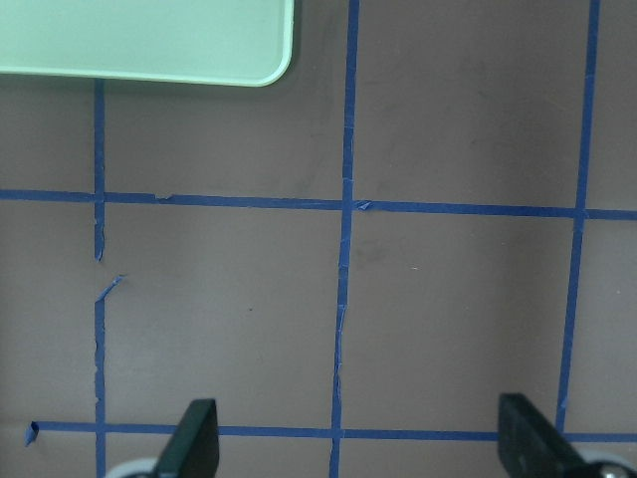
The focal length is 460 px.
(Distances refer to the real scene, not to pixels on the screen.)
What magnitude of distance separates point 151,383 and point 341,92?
35.0cm

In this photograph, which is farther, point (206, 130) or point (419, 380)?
point (419, 380)

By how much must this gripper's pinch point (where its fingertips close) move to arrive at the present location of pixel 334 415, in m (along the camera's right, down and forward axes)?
(0.003, 0.124, 0.320)

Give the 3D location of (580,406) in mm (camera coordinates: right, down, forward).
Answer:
(276, 176, 487)

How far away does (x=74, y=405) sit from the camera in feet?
1.54

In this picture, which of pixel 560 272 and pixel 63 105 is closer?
pixel 63 105

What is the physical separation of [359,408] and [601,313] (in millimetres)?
270

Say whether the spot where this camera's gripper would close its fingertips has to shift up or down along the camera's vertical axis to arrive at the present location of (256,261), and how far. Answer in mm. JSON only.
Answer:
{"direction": "up", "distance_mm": 37}

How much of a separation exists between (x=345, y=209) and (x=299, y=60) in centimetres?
15.1

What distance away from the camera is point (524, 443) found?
127 mm

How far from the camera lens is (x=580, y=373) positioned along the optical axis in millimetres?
484

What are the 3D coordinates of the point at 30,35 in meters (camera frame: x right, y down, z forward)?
(-0.274, -0.195, 0.435)

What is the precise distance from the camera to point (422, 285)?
47.0 cm

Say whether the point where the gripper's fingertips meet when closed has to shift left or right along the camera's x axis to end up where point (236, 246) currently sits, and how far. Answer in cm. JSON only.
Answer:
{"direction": "left", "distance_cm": 9.5}

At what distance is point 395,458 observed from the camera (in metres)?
0.49

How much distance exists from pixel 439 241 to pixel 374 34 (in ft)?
0.70

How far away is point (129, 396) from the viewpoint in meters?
0.47

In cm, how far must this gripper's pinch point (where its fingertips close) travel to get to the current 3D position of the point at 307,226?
31.0

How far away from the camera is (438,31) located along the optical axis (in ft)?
1.47

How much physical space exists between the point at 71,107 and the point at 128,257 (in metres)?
0.15

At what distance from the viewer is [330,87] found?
44.9 cm

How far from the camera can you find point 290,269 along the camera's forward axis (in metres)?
0.46

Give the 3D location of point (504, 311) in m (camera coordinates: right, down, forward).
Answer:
(0.190, 0.072, 0.475)

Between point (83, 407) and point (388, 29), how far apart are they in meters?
0.49

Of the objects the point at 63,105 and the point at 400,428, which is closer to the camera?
the point at 63,105
